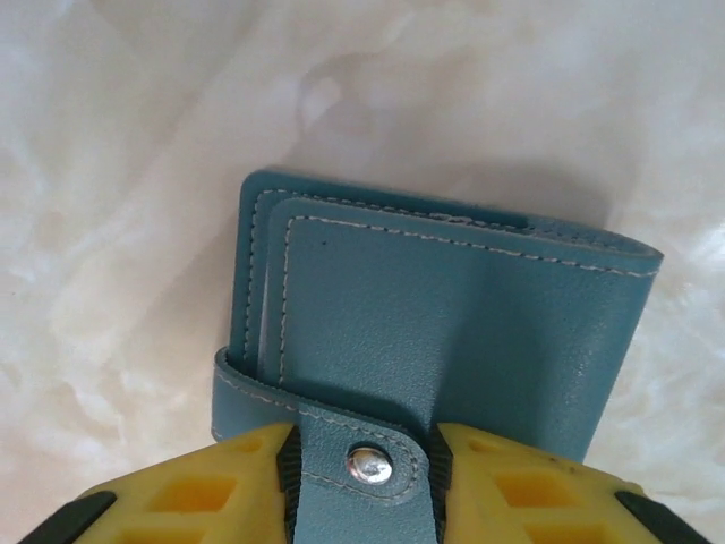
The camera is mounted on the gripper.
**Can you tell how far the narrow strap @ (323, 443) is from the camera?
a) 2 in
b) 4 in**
b) 4 in

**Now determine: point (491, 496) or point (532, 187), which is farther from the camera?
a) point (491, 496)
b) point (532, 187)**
b) point (532, 187)

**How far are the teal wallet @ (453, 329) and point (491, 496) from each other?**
1 in.

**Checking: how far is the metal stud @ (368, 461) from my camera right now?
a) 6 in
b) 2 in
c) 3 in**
c) 3 in

